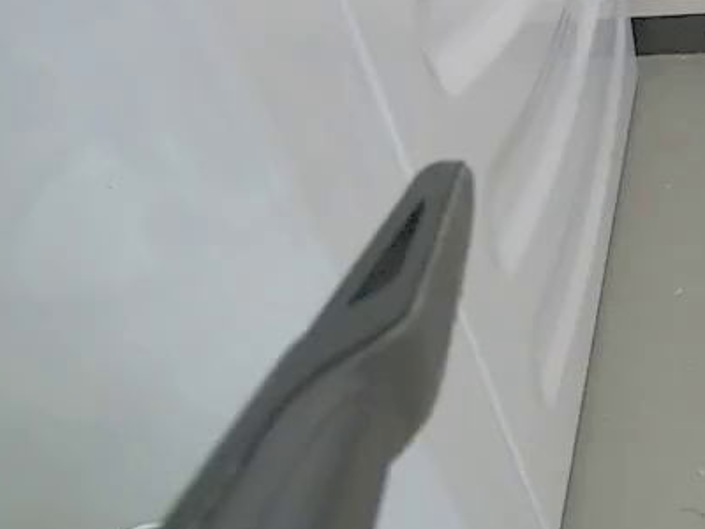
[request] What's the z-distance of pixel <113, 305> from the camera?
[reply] Maybe 28.5 cm.
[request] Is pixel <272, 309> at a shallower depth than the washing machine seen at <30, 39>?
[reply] no
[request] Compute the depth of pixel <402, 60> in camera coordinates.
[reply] It's 27.2 cm away.
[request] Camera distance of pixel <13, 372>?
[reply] About 33.6 cm from the camera.
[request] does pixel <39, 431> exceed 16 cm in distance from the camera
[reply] yes
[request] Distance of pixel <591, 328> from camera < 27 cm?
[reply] no
